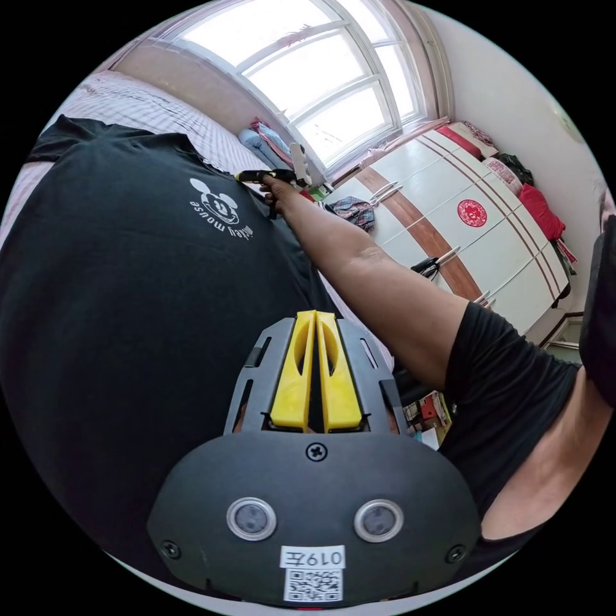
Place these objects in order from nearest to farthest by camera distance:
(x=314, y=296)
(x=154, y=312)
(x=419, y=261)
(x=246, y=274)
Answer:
1. (x=154, y=312)
2. (x=246, y=274)
3. (x=314, y=296)
4. (x=419, y=261)

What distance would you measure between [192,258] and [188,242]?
2.5 centimetres

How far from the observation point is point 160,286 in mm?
123

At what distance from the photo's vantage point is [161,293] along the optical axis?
121 millimetres

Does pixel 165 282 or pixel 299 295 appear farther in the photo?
pixel 299 295

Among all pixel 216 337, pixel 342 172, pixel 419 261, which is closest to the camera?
pixel 216 337

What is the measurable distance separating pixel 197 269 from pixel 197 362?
0.101m

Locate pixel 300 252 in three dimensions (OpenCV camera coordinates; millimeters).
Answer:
(-32, -162, 474)

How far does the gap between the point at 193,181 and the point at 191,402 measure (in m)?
0.344

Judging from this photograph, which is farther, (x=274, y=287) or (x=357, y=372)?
(x=274, y=287)

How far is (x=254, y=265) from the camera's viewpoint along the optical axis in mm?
263

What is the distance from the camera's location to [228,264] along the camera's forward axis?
21.5cm

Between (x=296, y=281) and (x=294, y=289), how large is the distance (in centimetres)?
3.2

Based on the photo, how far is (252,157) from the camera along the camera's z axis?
2.607 ft

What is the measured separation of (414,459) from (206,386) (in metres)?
0.139

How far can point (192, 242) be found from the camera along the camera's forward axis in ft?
0.578

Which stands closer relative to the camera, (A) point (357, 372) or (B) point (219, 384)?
(A) point (357, 372)

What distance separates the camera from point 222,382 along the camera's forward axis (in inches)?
5.21

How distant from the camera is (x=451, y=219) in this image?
128.7 cm

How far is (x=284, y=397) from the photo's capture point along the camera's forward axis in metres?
0.069

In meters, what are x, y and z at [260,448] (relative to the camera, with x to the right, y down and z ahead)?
(-0.016, 0.043, 0.046)

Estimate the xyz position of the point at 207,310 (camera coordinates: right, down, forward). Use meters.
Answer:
(-0.100, -0.001, 0.156)

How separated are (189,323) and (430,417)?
2.090m
